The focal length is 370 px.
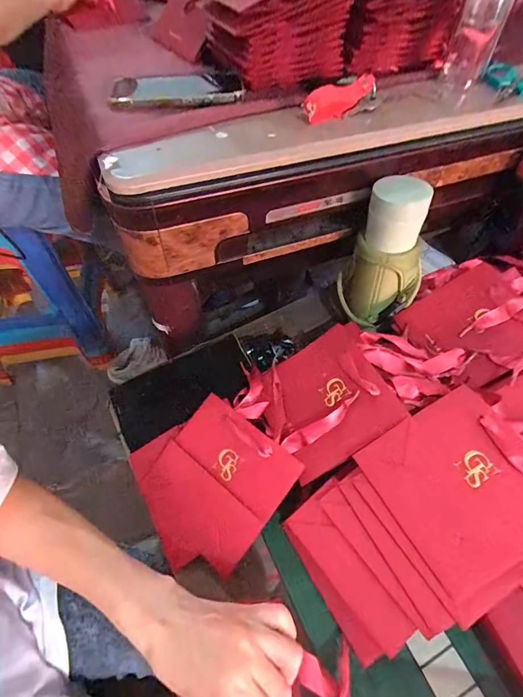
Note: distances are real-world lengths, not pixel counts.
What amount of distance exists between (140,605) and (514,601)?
322 millimetres

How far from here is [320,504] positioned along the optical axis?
37.7 cm

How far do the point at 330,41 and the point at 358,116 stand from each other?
0.348 feet

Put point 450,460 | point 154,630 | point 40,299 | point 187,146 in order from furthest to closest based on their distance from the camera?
point 40,299, point 187,146, point 450,460, point 154,630

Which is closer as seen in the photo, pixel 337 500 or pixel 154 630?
pixel 154 630

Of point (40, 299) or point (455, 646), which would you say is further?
point (40, 299)

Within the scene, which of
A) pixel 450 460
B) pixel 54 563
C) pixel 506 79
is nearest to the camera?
pixel 54 563

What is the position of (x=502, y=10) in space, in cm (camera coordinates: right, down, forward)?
(28.5, -40.0, 43.5)

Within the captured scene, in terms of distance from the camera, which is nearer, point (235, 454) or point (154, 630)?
point (154, 630)

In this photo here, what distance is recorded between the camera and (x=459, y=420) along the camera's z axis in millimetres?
364

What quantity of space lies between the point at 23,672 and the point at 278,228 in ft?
1.739

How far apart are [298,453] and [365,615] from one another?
15.6 cm

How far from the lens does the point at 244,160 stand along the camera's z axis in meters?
0.379

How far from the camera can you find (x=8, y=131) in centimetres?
67.9

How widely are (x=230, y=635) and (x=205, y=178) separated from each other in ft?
1.309

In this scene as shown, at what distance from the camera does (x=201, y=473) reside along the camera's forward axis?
16.51 inches

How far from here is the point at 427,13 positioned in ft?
1.562

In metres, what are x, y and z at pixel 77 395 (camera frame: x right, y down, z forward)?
(-0.522, 0.133, 1.039)

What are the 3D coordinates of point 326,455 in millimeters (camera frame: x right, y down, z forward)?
(70, 115, 397)

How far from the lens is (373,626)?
0.321m

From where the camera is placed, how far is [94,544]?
32.0 cm

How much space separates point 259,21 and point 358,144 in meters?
0.165

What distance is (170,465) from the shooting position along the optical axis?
1.420 ft
